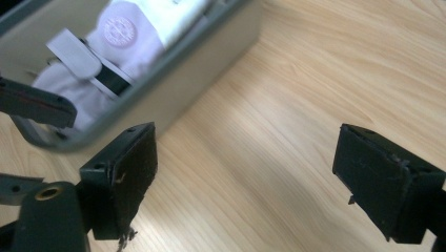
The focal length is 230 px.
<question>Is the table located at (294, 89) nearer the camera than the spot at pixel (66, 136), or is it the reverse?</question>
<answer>The spot at pixel (66, 136), by the look of it.</answer>
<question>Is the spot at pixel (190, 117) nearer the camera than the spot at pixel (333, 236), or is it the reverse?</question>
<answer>The spot at pixel (333, 236), by the look of it.</answer>
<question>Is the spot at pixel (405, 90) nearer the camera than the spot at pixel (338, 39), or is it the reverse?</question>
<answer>The spot at pixel (405, 90), by the look of it.</answer>
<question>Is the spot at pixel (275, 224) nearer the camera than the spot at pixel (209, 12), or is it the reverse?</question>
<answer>The spot at pixel (275, 224), by the look of it.</answer>
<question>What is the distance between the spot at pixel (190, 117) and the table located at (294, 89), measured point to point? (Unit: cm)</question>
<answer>12.0 centimeters or so.</answer>
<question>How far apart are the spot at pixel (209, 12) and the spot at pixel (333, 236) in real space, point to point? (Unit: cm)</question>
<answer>24.6 centimeters or so.</answer>
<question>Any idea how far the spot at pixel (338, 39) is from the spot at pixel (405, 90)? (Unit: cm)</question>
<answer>My estimate is 9.2 centimeters.</answer>
